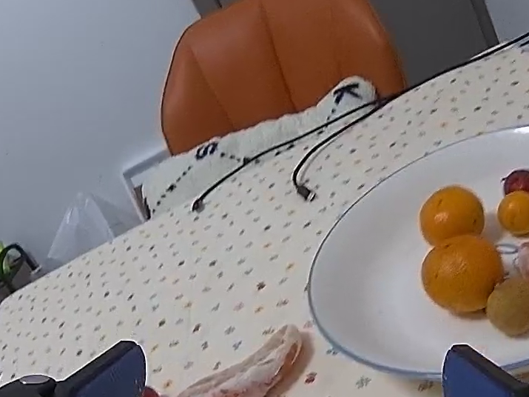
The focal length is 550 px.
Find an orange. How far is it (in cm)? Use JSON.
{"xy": [462, 272], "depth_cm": 25.7}
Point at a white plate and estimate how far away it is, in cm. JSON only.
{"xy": [371, 309], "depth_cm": 30.4}
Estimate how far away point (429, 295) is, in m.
0.275
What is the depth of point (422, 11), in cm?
173.9
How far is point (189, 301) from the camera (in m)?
0.437
